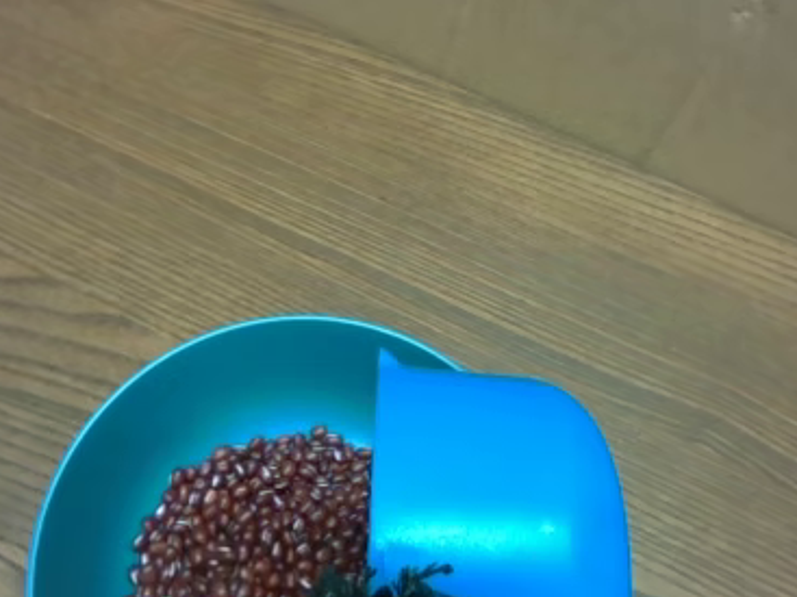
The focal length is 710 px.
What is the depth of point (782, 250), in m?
0.448
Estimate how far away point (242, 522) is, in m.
0.272
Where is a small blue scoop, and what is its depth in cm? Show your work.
Position in the image: (496, 483)
Endpoints: (370, 547), (628, 558)
Apparent size = sqrt((628 - 370)**2 + (558 - 547)**2) = 258 px
Physical size ~ 4.2 cm
Distance from the camera = focal length * physical size / apparent size = 710 * 4.2 / 258 = 11.6 cm
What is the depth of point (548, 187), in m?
0.446
